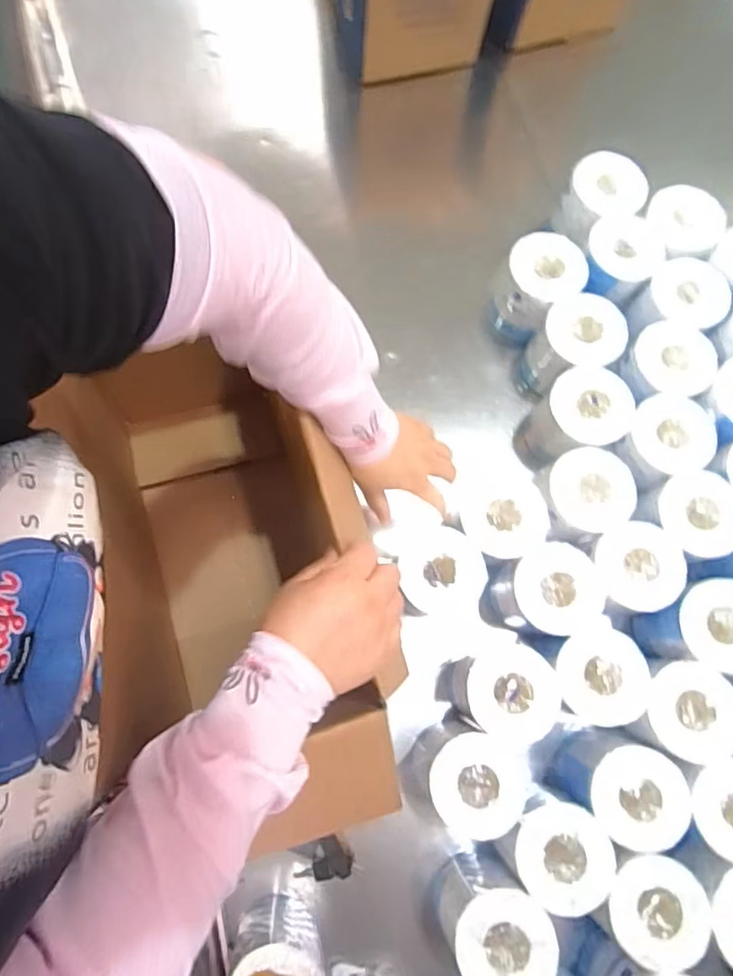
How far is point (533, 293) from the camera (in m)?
0.761
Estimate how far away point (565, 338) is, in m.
0.730
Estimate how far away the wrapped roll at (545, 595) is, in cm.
69.7
